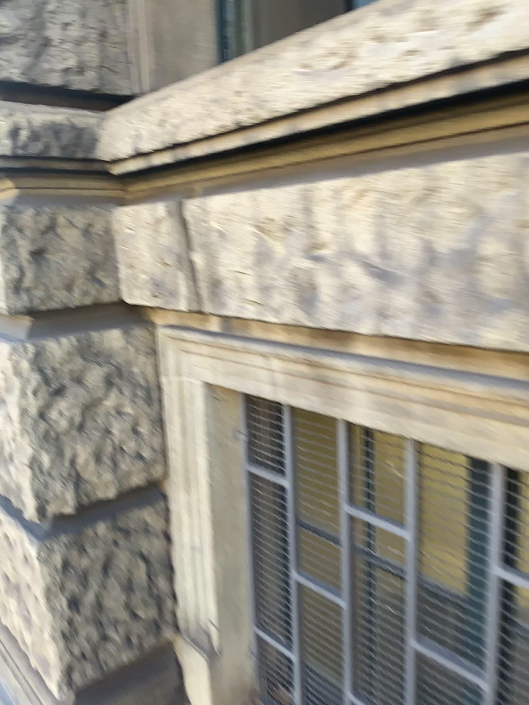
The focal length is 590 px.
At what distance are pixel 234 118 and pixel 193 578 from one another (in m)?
1.22

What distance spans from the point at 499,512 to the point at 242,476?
734mm

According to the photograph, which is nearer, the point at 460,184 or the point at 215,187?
the point at 460,184

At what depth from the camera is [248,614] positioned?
1673mm

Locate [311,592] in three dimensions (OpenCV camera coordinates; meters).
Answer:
(0.12, 0.61, 1.46)

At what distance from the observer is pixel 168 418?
156cm

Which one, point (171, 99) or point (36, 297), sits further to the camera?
point (36, 297)

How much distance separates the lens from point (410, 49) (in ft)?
2.47

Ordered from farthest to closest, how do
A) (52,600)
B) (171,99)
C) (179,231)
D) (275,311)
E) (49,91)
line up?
1. (52,600)
2. (49,91)
3. (179,231)
4. (171,99)
5. (275,311)

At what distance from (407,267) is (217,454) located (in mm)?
871

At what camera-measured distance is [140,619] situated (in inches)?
67.4

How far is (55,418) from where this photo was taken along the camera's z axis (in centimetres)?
144

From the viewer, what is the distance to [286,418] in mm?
1375

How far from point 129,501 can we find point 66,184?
866 mm

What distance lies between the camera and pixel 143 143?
1.28 meters

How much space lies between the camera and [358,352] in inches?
39.8

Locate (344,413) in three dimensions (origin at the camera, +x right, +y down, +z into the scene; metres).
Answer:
(0.15, 0.13, 1.10)

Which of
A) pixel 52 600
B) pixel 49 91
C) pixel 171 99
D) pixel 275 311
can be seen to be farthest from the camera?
pixel 52 600

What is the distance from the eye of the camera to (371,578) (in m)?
1.32

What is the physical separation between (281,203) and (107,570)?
1144mm

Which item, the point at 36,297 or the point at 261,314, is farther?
the point at 36,297

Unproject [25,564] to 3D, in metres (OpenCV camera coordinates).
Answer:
(-0.68, 0.62, 1.66)

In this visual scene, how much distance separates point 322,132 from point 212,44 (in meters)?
0.76
